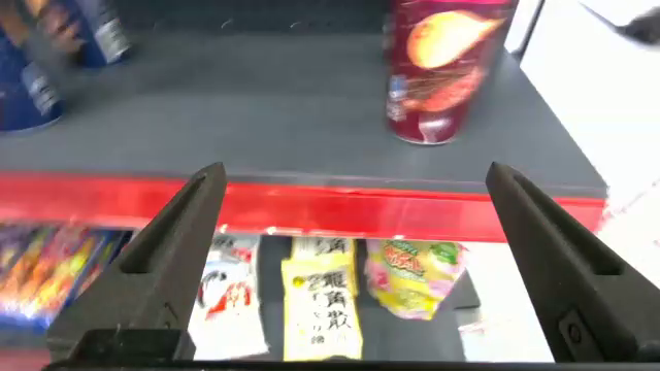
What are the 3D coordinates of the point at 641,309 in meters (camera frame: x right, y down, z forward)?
(0.062, 0.025, 0.067)

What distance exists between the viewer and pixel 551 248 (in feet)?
0.279

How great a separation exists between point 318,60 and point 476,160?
0.852 feet

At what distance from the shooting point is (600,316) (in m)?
0.069

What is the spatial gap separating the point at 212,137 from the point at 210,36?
9.31 inches

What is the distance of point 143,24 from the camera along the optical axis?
0.508 m

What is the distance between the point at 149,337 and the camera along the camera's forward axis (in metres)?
0.062

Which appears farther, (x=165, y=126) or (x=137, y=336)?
(x=165, y=126)

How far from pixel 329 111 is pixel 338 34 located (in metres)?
0.181

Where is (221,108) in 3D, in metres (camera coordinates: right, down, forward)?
(-0.127, -0.091, 0.395)

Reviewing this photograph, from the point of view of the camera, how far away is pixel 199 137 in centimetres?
35.4

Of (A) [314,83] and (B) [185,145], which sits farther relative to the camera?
(A) [314,83]

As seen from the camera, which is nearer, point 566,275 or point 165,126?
point 566,275

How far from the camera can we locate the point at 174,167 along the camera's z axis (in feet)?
1.054

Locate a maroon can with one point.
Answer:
(443, 67)

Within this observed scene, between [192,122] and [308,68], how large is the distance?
174mm

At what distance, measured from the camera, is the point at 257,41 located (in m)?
0.502

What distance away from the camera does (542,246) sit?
88 millimetres
